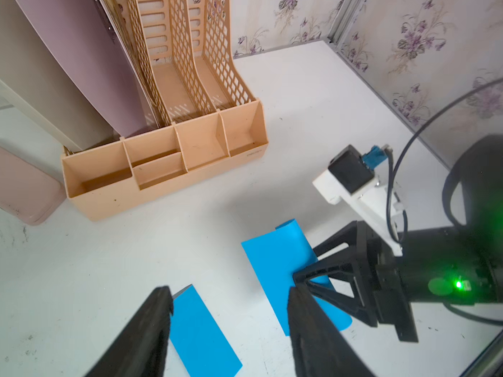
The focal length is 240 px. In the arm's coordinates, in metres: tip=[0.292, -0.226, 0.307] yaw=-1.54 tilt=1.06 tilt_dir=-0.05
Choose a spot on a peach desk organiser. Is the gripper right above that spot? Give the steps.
Peach desk organiser: at (167, 171)
Going straight down, the gripper lands at: (202, 321)
Offset right in the picture: about -0.072 m
Offset up in the picture: about 0.200 m
Picture right, in the arm's axes = (cos(yaw), sin(yaw)) = (cos(-1.54), sin(-1.54)) = (0.031, -1.000)
Picture up, in the arm's axes = (-sin(yaw), cos(yaw)) = (1.000, 0.031)
Move = offset right * picture right + offset up * picture up = -0.072 * (0.031, -1.000) + 0.200 * (1.000, 0.031) = (0.198, 0.078) m
Target = tip + move = (0.292, -0.226) + (0.198, 0.078) = (0.490, -0.148) m
Length of the move = sqrt(0.198^2 + 0.078^2) = 0.213 m
Lined up (within 0.02 m)? 0.213 >= 0.02, so no
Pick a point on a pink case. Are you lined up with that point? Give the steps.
Pink case: at (7, 182)
Going straight down, the gripper lands at: (202, 321)
Offset right in the picture: about -0.310 m
Offset up in the picture: about 0.170 m
Picture right, in the arm's axes = (cos(yaw), sin(yaw)) = (cos(-1.54), sin(-1.54)) = (0.031, -1.000)
Picture up, in the arm's axes = (-sin(yaw), cos(yaw)) = (1.000, 0.031)
Move = offset right * picture right + offset up * picture up = -0.310 * (0.031, -1.000) + 0.170 * (1.000, 0.031) = (0.160, 0.315) m
Target = tip + move = (0.292, -0.226) + (0.160, 0.315) = (0.452, 0.089) m
Length of the move = sqrt(0.160^2 + 0.315^2) = 0.353 m
Lined up (within 0.02 m)? 0.353 >= 0.02, so no
